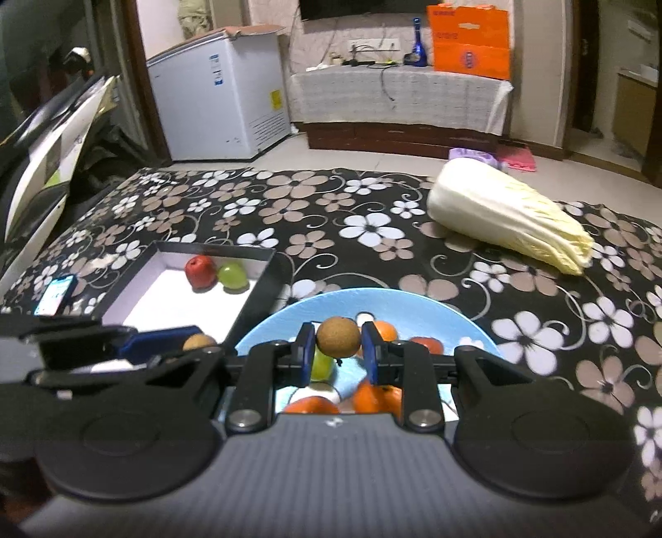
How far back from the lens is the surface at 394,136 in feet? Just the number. 5.4
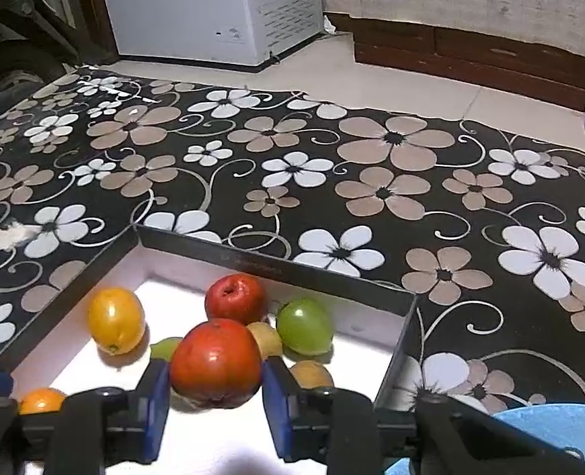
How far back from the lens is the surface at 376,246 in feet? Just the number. 1.1
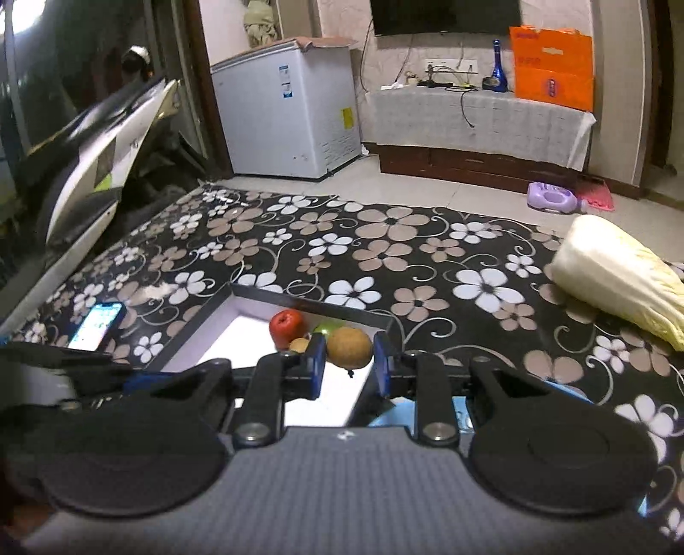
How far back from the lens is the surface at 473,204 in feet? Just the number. 4.8
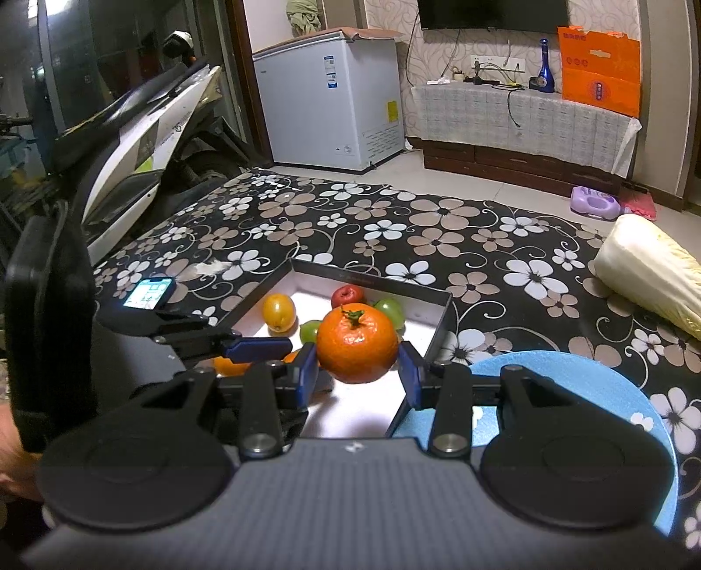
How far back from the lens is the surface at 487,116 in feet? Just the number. 4.8
